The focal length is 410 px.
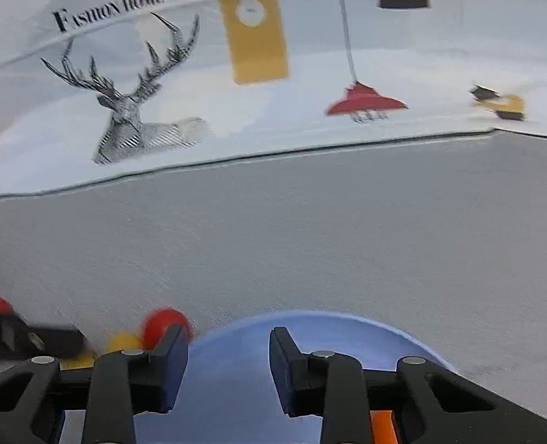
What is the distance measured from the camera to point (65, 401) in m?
0.077

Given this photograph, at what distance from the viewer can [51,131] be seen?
0.421 m

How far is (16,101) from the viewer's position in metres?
0.425

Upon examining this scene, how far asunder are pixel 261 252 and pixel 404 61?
0.918 feet

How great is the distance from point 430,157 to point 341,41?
17.5cm

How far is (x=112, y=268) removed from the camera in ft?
0.933

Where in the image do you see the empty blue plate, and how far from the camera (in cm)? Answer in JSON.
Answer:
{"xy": [321, 338], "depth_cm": 21.3}

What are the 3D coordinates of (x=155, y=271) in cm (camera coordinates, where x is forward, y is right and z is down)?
(27.9, -8.3, 3.5)

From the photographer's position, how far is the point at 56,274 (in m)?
0.286

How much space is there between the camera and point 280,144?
0.354 m

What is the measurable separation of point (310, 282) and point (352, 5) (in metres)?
0.303

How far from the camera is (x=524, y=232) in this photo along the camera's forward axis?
26.0cm

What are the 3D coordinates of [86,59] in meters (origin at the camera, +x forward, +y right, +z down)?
(0.414, -0.214, -0.194)

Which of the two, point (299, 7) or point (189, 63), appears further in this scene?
point (189, 63)

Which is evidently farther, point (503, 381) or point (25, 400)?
point (503, 381)

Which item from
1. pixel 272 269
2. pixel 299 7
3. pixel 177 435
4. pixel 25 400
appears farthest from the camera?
pixel 299 7

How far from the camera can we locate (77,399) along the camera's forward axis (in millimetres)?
79

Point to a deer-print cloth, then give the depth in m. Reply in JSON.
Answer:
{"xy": [288, 53], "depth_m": 0.417}

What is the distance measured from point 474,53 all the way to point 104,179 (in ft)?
1.379
